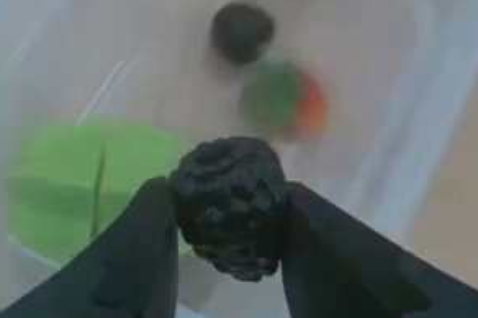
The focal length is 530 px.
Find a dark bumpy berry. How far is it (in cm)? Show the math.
Location: (229, 194)
Endpoints: (219, 140), (252, 280)
Size in the image = √((252 − 219)² + (280 − 140)²) = 144 px
Real size ≈ 2.7 cm
Distance = focal length × real size ÷ size in the image = 530 × 2.7 ÷ 144 = 9.9 cm
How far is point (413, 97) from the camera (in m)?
0.219
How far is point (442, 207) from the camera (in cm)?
20.8
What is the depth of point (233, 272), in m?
0.101
